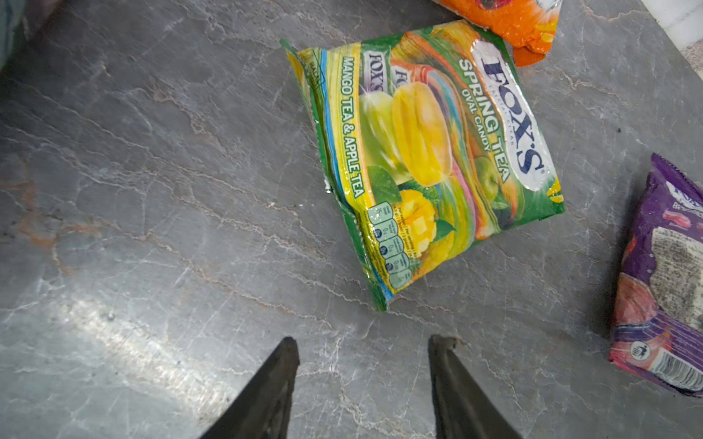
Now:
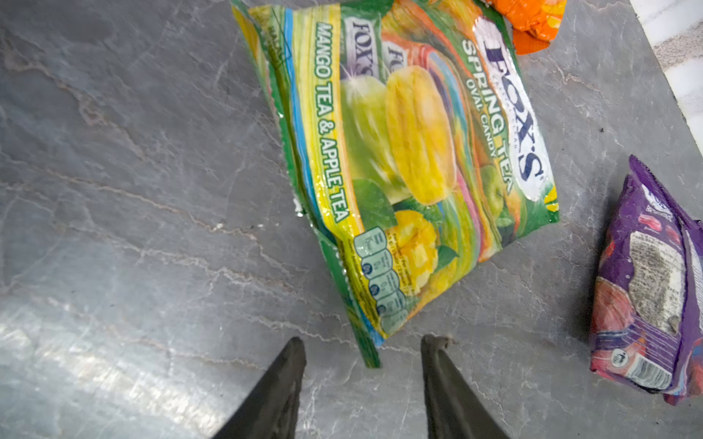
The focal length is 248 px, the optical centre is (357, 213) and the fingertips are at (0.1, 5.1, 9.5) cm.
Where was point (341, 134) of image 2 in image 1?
[359, 133]
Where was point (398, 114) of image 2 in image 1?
[402, 118]
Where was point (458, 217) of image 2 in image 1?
[454, 197]
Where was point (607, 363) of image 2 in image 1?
[626, 355]
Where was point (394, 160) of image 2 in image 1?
[399, 151]
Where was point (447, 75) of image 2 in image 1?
[444, 87]
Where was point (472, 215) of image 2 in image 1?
[467, 197]
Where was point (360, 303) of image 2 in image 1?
[373, 261]
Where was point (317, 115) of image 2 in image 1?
[342, 121]
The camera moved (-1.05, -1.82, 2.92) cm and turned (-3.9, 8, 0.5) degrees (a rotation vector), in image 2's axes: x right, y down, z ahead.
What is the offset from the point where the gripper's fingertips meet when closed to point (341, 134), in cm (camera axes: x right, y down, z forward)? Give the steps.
Same point in image 1: (359, 133)
Lens distortion: small, but non-square pixels can throw off triangulation
Depth by eye ~ 9.0 cm
Right of the camera ~ -0.6 cm
Down from the camera ~ -2.7 cm
Offset = (right, down, depth) - fingertips = (-0.6, -2.7, 9.0) - (0.1, 5.1, 9.5) = (-0.7, -7.8, -0.5) cm
Between the fingers? no
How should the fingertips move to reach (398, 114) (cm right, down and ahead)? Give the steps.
Same point in image 1: (402, 118)
Lens distortion: small
Without the rotation = (402, 118) rotated by (3.9, -8, -0.5) degrees = (367, 99)
Disparity in x = 367 - 398 = -31 px
Pixels from centre = 367 - 357 = 10 px
Depth = (focal length * move right - pixels from centre * move ahead) / disparity = (248 * (-1.05) - 10 * 2.92) / (-31) = (-260.4 - 29.2) / (-31) = -289.6 / (-31) = 9.3 cm
Right of the camera ~ 1.5 cm
Down from the camera ~ -3.4 cm
Offset = (right, down, depth) - fingertips = (1.5, -3.4, 9.3) - (0.1, 5.1, 9.5) = (1.4, -8.5, -0.2) cm
Between the fingers? no
